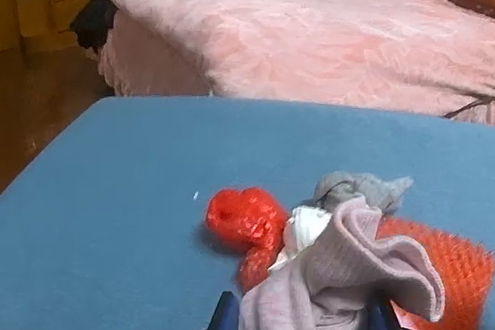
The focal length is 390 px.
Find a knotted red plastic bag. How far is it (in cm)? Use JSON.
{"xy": [248, 221], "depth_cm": 25.6}
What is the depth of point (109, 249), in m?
0.270
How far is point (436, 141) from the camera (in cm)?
43.8
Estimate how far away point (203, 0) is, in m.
0.738
